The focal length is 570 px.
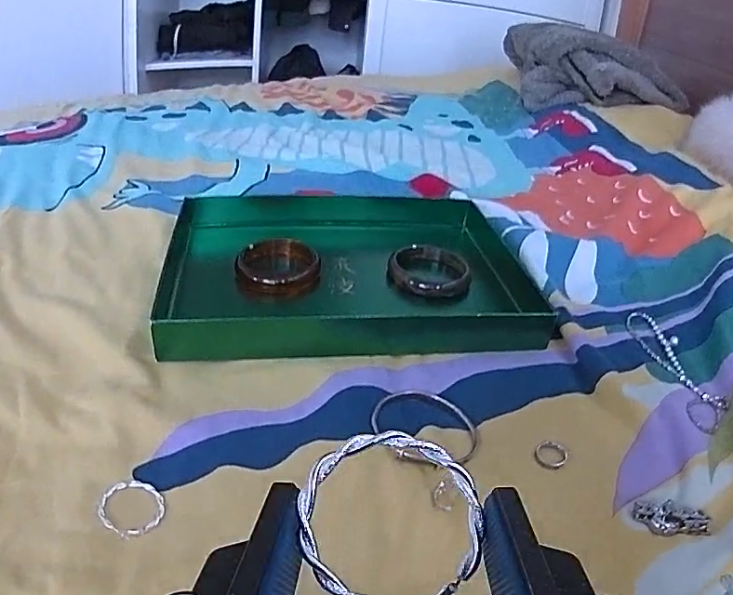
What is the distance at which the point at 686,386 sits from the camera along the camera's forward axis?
1.306ft

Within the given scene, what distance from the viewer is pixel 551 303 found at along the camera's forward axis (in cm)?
46.5

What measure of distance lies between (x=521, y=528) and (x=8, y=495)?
12.24 inches

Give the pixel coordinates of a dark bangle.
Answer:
(428, 272)

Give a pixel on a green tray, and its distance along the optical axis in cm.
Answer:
(353, 337), 40.3 cm

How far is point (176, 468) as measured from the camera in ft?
1.031

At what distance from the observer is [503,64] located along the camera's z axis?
1.655 metres

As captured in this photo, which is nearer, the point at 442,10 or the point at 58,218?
the point at 58,218

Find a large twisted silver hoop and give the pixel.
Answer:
(393,535)

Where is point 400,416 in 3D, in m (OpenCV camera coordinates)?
(0.022, 0.077, 0.366)

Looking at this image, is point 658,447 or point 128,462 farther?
point 658,447

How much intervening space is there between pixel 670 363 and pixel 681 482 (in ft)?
0.441

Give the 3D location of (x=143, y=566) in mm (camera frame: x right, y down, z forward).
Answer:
(-117, 136, 257)

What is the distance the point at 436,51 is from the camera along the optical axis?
1628mm

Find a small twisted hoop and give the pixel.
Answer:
(132, 509)

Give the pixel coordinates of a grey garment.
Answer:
[595, 71]

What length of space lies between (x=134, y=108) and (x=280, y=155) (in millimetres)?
456

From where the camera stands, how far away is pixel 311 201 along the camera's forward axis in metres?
0.578

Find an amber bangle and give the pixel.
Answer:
[279,272]

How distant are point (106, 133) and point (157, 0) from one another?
1109 millimetres

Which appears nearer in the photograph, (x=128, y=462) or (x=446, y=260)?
(x=128, y=462)

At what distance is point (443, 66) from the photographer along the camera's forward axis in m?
1.654

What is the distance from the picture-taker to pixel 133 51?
1512 millimetres
